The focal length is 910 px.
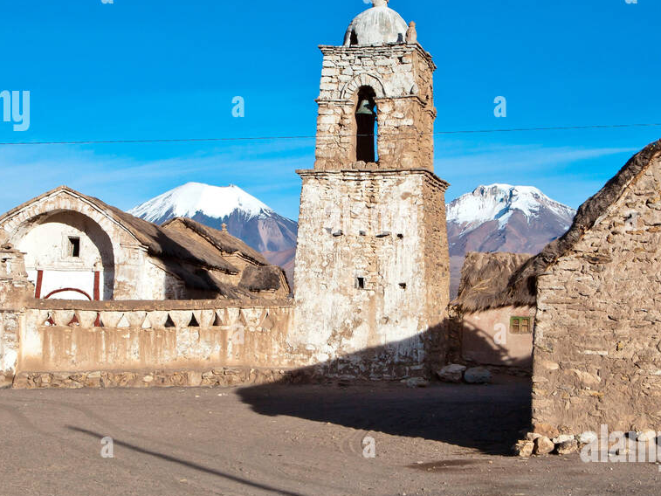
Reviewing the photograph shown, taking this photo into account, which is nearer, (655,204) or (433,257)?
(655,204)

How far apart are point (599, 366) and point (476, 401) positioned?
598 centimetres

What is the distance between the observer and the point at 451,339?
2242 cm

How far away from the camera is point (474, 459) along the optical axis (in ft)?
35.5

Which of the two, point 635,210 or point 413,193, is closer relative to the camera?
point 635,210

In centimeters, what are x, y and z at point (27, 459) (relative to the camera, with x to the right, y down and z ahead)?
(-358, 251, 1093)

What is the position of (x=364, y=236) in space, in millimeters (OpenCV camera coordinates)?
(780, -267, 20789)

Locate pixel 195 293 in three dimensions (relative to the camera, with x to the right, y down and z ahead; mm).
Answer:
(-4206, 1432, 28630)

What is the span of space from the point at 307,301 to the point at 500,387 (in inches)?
187

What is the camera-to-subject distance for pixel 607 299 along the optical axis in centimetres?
1079

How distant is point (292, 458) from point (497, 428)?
3463 mm

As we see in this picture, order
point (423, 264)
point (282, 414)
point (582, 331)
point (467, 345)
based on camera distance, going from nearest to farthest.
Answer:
1. point (582, 331)
2. point (282, 414)
3. point (423, 264)
4. point (467, 345)

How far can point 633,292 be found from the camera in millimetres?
10713

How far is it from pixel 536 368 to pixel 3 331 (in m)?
12.3

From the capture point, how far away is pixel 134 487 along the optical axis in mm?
9293

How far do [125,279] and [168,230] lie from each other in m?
6.01

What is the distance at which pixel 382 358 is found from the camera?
20.6 meters

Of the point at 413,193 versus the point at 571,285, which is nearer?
the point at 571,285

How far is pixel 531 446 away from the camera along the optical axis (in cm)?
1059

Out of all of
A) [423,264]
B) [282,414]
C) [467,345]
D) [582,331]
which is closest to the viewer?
[582,331]

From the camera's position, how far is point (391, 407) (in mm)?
16098

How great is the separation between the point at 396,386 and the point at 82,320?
6950 millimetres

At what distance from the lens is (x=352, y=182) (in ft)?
68.9
